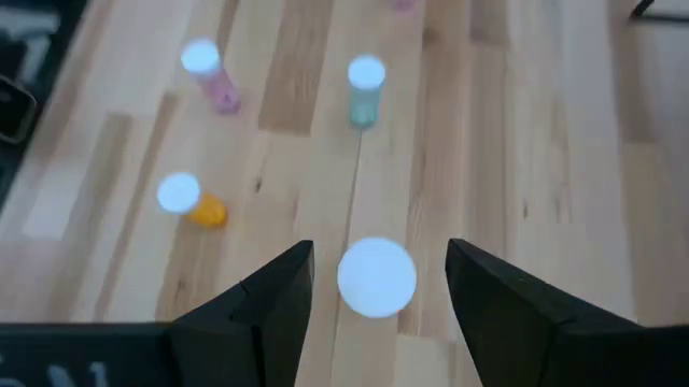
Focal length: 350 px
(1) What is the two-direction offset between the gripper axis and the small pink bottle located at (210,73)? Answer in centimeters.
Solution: left 10.9, up 5.0
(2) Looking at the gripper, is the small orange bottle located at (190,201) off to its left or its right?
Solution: left
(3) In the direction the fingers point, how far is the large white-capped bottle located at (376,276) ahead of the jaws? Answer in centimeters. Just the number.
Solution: 7.2
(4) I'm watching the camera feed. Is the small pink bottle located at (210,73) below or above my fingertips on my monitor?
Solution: Above
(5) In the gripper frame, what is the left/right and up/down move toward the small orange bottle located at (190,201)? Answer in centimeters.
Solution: left 10.9, down 2.3
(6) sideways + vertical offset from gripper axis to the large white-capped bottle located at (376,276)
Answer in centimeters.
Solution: right 0.4, down 5.7
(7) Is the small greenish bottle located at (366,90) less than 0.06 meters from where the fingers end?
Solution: No
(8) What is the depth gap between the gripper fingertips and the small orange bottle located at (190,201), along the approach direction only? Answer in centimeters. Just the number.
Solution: 10.2
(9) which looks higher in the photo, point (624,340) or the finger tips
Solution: The finger tips
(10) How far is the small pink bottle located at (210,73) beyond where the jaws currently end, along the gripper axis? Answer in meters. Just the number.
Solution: 0.162
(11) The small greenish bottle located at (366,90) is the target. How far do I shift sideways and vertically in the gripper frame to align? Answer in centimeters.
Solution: right 0.1, up 3.8
